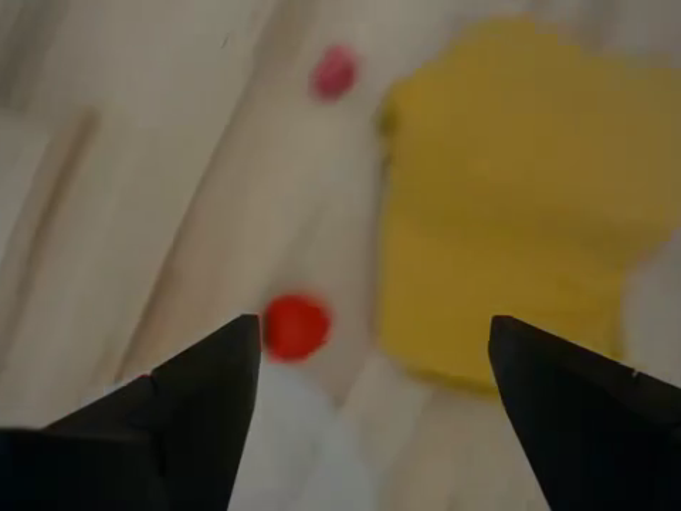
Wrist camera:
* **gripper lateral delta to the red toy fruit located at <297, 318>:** left 3 centimetres
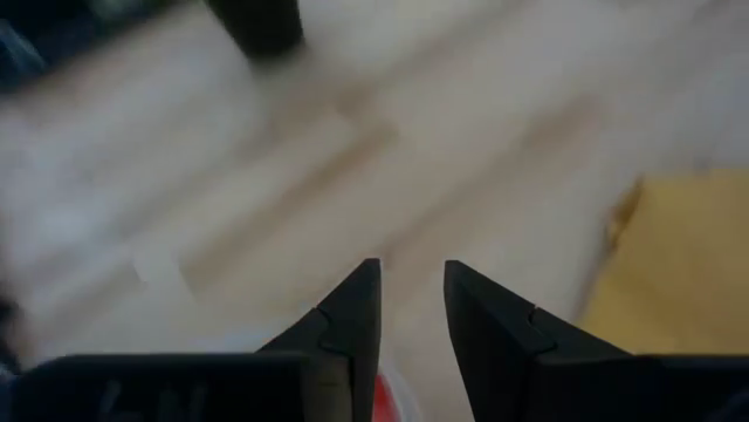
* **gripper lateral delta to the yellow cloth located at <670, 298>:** right 15 centimetres
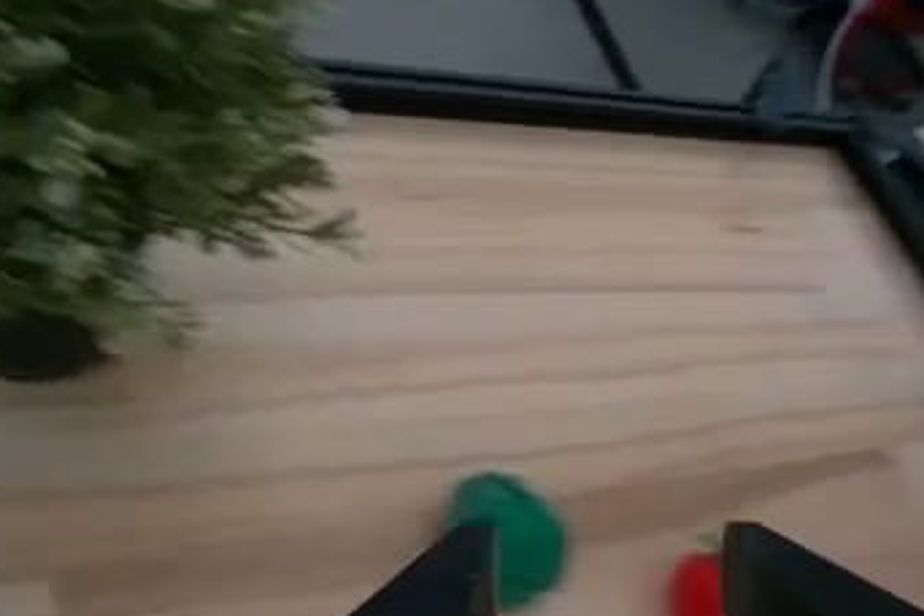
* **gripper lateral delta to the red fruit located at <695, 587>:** right 6 centimetres
